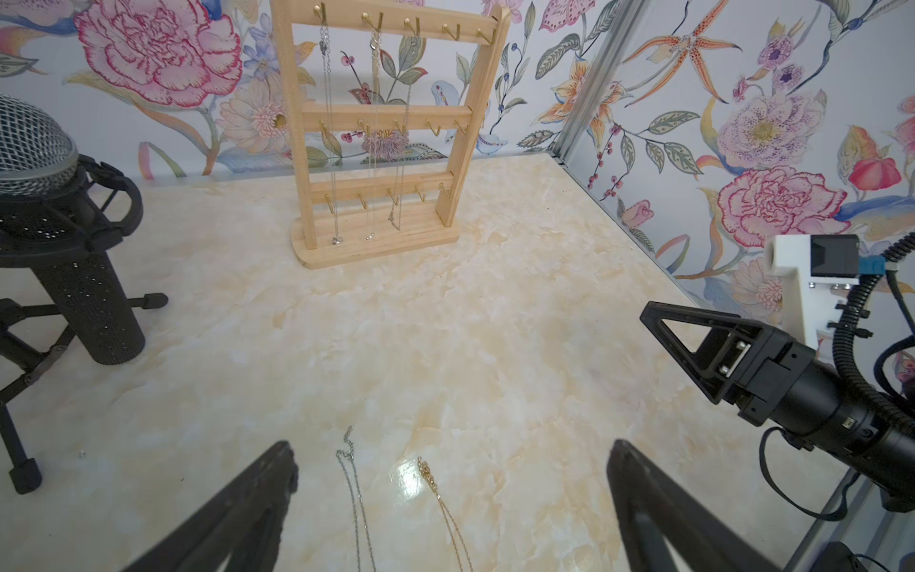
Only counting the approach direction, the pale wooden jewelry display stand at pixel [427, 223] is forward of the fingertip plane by 43.4 cm.
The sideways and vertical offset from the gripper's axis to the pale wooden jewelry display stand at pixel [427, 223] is 4.1 cm left and 7.0 cm down.
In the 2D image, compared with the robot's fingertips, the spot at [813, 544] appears lower.
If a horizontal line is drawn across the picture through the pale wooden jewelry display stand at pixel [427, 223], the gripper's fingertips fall below it.
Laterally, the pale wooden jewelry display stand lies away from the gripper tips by 4.1 cm left.
